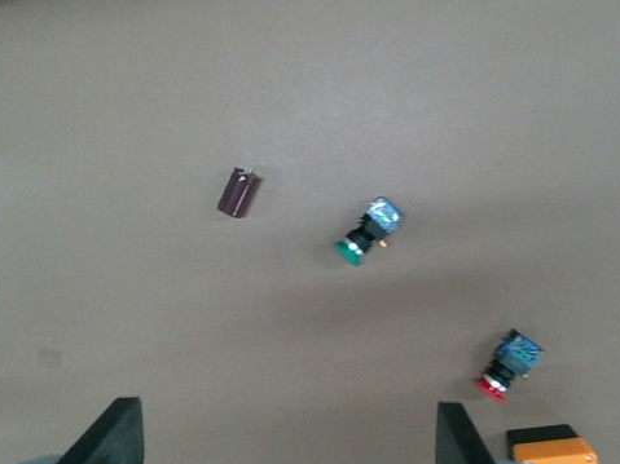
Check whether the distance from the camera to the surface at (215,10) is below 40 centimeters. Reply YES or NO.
NO.

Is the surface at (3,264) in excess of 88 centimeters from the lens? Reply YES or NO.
NO.

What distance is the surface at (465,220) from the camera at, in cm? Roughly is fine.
56 centimeters.

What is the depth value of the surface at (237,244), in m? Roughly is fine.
0.59 meters.

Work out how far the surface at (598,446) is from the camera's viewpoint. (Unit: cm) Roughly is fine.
58 centimeters.

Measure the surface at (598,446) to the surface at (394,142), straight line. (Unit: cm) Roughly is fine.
43 centimeters.

